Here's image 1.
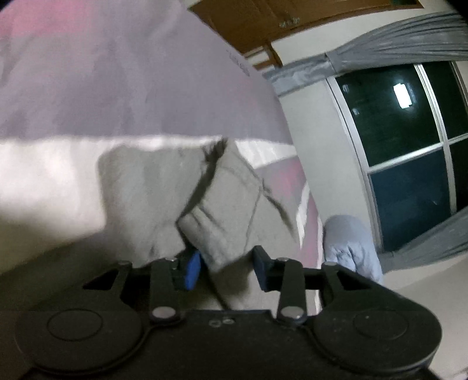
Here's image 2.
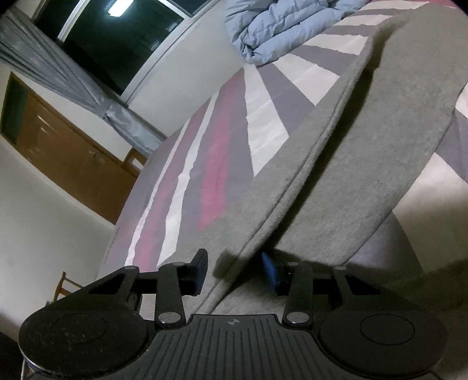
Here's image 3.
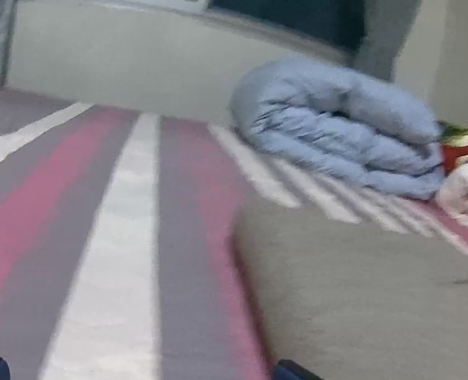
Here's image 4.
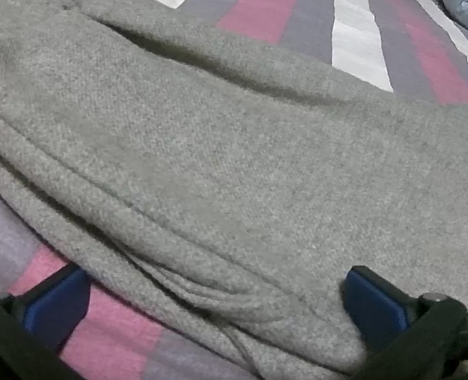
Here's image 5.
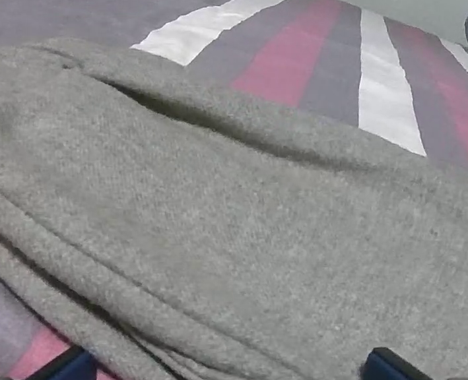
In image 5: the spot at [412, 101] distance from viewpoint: 47 cm
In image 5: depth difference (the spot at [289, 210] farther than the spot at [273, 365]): 8 cm
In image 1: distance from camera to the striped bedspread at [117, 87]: 13 cm
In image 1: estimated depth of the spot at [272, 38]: 134 cm
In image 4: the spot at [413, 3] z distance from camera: 81 cm
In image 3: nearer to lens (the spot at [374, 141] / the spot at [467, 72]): the spot at [374, 141]
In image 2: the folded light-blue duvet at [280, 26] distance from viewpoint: 42 cm
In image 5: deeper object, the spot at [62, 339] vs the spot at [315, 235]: the spot at [315, 235]
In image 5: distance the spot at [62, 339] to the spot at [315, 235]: 11 cm
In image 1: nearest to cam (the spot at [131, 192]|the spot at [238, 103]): the spot at [131, 192]
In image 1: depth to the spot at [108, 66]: 12 cm
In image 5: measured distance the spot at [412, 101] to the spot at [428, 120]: 4 cm
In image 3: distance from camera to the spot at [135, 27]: 164 cm
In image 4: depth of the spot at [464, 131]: 28 cm
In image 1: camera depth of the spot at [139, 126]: 15 cm
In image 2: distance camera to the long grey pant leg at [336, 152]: 16 cm
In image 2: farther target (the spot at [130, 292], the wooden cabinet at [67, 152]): the wooden cabinet at [67, 152]
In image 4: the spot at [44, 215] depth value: 14 cm
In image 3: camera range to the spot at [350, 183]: 92 cm
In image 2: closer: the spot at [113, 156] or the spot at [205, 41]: the spot at [205, 41]
